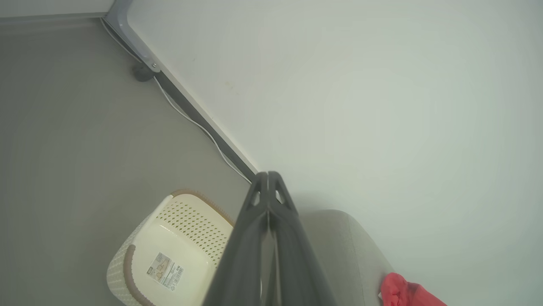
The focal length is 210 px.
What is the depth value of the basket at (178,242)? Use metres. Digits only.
0.555
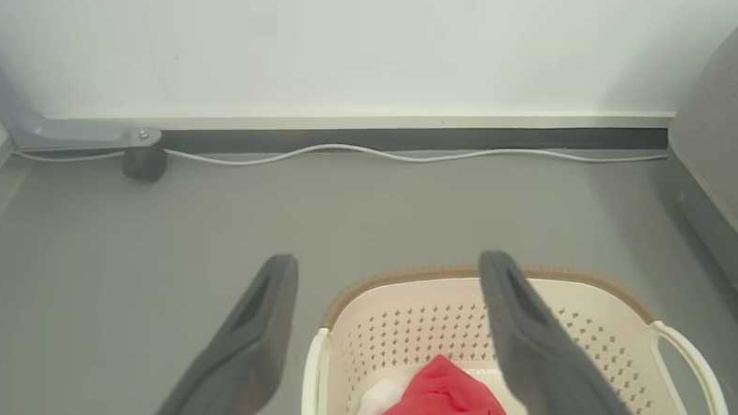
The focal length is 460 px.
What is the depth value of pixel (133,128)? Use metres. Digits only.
0.746
